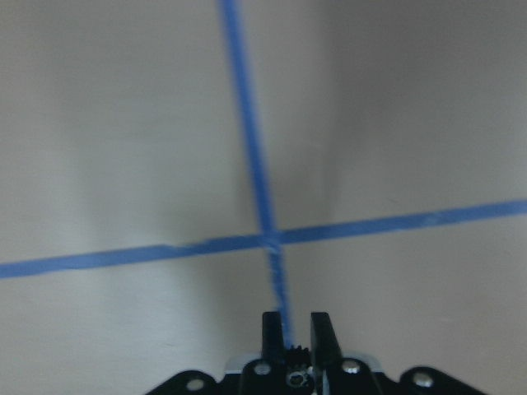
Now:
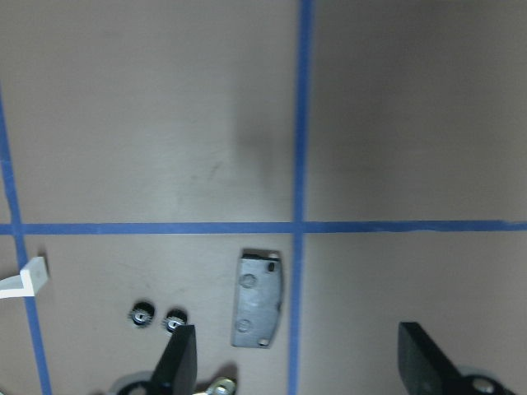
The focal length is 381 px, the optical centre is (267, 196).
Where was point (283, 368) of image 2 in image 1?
out of view
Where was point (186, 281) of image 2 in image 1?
out of view
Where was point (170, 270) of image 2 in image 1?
out of view
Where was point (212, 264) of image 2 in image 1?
out of view
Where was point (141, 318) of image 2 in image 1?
out of view
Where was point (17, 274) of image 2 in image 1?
out of view
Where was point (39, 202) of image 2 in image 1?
out of view
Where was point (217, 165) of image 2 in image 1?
out of view
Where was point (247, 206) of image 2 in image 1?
out of view
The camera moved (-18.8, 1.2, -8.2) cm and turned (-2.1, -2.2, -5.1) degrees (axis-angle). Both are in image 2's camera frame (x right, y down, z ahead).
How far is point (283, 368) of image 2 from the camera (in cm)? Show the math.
Same point in image 1: out of view, so can't triangulate
Depth ≈ 37.8 cm
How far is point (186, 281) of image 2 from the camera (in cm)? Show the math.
Same point in image 1: out of view, so can't triangulate
Depth ≈ 35.4 cm
